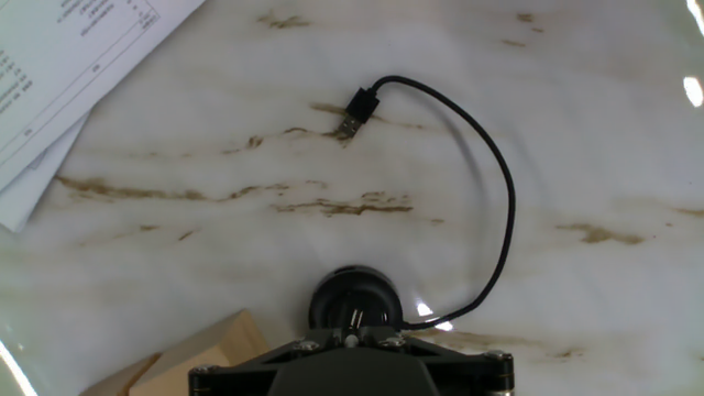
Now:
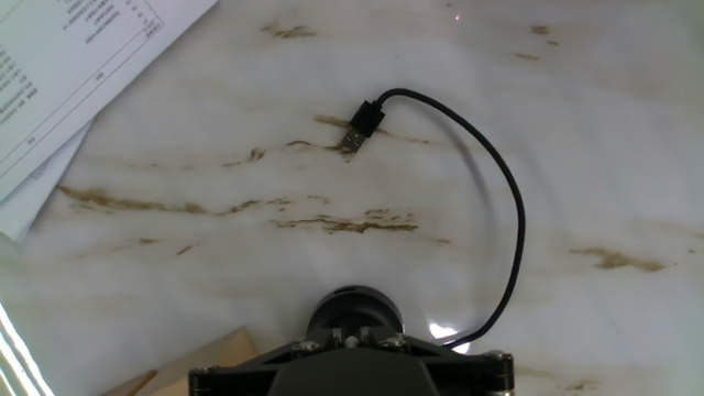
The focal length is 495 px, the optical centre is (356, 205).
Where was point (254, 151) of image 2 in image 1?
[252, 138]
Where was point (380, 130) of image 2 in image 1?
[375, 116]
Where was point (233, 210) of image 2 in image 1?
[233, 196]
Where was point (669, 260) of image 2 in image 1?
[648, 233]
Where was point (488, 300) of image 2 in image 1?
[481, 276]
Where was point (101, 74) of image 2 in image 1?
[98, 66]
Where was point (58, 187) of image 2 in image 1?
[57, 177]
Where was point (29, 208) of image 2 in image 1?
[27, 199]
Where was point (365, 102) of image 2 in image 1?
[360, 89]
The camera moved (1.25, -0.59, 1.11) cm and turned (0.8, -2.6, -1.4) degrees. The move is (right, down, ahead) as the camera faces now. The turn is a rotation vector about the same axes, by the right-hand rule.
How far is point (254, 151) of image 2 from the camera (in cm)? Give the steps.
Same point in image 1: (252, 138)
Lens distortion: small
Without the rotation = (252, 138) rotated by (-0.8, 2.6, 1.4) degrees = (277, 143)
Disparity in x = 277 - 254 = 23 px
Pixels from centre = 277 - 356 = -79 px
Depth = (focal length * move right - pixels from centre * move ahead) / disparity = (495 * 1.25 - (-79) * 1.11) / 23 = (618.75 - (-87.69)) / 23 = 706.44 / 23 = 30.7 cm
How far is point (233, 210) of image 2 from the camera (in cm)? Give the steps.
Same point in image 1: (233, 196)
Lens distortion: small
Without the rotation = (233, 196) rotated by (-0.8, 2.6, 1.4) degrees = (257, 200)
Disparity in x = 257 - 233 = 24 px
Pixels from centre = 257 - 356 = -99 px
Depth = (focal length * move right - pixels from centre * move ahead) / disparity = (495 * 1.25 - (-99) * 1.11) / 24 = (618.75 - (-109.89)) / 24 = 728.64 / 24 = 30.4 cm
